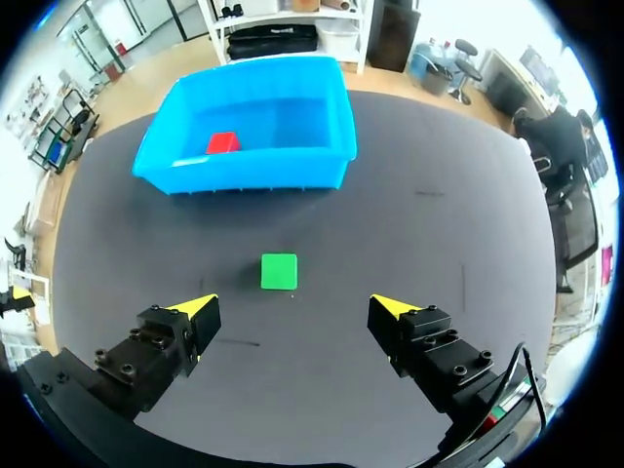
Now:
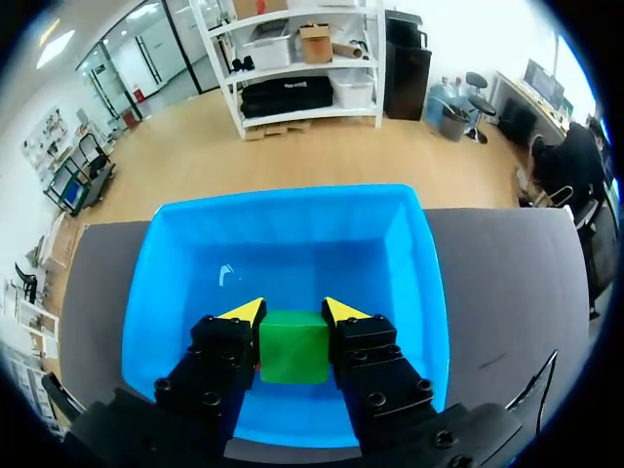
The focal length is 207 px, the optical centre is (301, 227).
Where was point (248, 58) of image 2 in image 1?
[237, 6]
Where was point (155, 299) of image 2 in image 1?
[166, 130]
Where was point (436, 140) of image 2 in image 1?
[416, 92]
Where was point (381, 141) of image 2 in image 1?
[362, 85]
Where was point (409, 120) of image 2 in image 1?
[391, 71]
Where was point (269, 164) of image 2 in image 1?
hidden
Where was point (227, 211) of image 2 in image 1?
[226, 74]
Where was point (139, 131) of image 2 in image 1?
[122, 81]
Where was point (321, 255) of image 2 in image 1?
[282, 106]
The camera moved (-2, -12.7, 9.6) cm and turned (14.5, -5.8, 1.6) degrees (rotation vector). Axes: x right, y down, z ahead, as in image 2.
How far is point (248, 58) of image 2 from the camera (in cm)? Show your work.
In image 1: (237, 6)
Lens distortion: too large to triangulate
Depth ≈ 101.7 cm
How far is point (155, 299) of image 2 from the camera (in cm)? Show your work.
In image 1: (166, 130)
Lens distortion: too large to triangulate
Depth ≈ 14.3 cm
